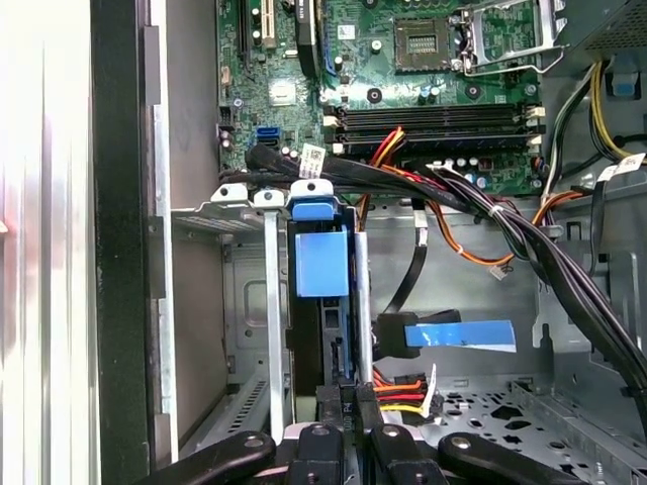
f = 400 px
In terms of distance to the camera, between the point at (x=566, y=169) and the point at (x=103, y=208) the larger belongs to the point at (x=566, y=169).
The depth of the point at (x=423, y=79) is 30.4 cm.
When the point at (x=568, y=341) and the point at (x=353, y=308) are compared by camera distance, the farther is the point at (x=568, y=341).
